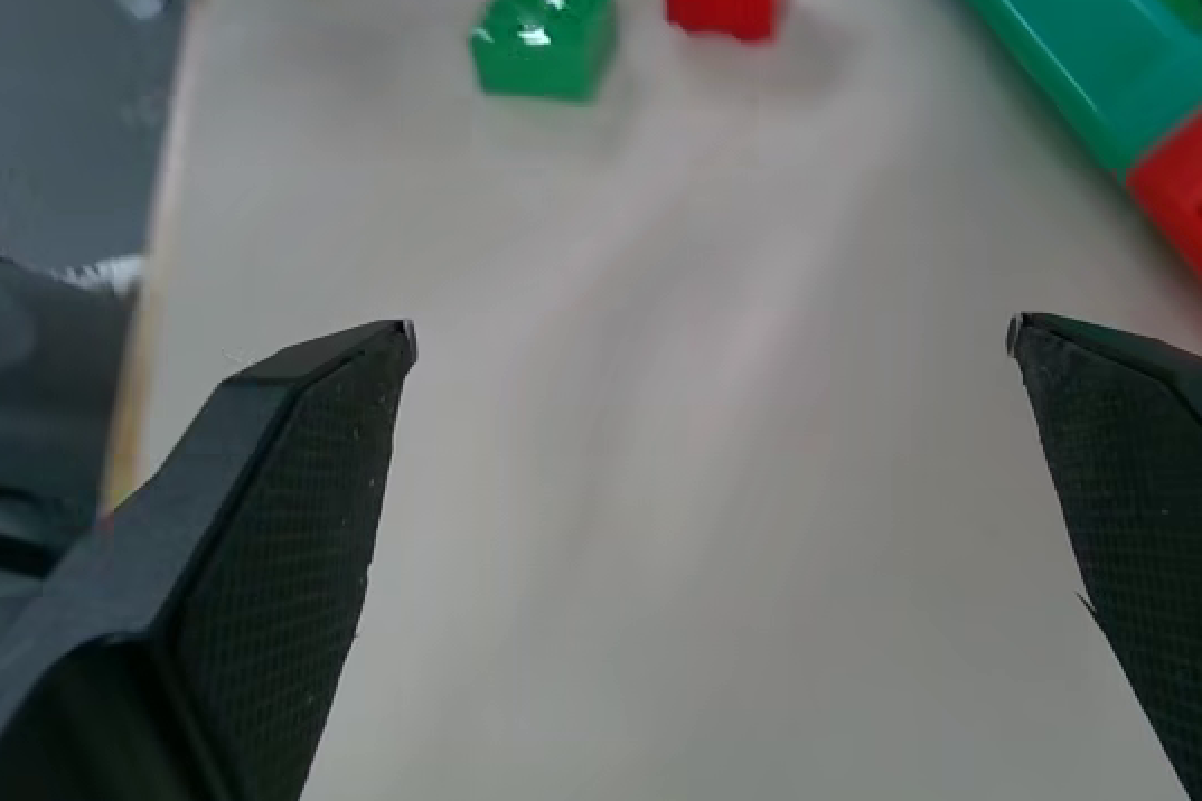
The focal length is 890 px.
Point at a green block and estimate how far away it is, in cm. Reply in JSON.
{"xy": [545, 34], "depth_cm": 23.0}
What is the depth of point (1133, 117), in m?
0.183
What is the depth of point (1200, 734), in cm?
6.8
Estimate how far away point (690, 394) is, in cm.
19.2
